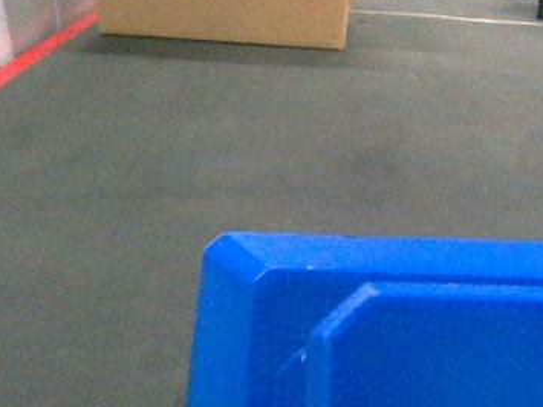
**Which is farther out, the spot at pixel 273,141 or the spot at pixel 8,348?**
the spot at pixel 273,141

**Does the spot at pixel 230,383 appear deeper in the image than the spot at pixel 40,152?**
no

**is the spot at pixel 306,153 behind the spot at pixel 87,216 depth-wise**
yes

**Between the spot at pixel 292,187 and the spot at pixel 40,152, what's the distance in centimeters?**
about 30 cm

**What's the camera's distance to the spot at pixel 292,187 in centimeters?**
about 67 cm

